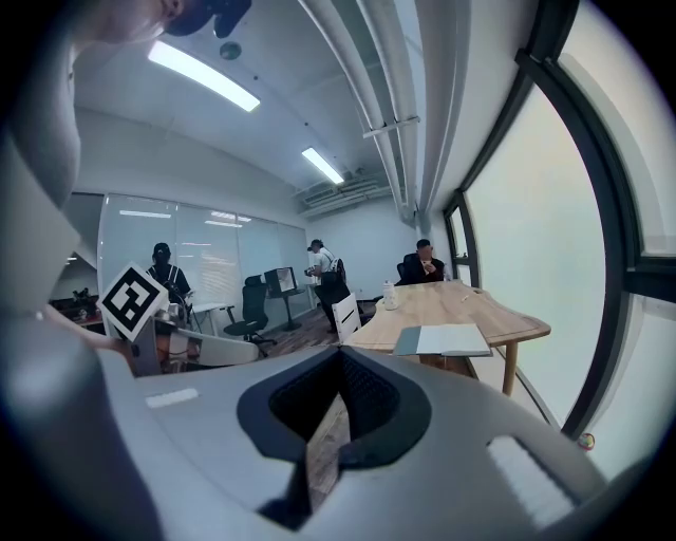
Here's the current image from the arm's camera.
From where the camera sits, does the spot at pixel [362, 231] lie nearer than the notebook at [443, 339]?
No.

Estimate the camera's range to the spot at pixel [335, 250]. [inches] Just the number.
169.0

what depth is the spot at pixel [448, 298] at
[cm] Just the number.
90.3

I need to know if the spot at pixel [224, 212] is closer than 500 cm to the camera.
Yes.

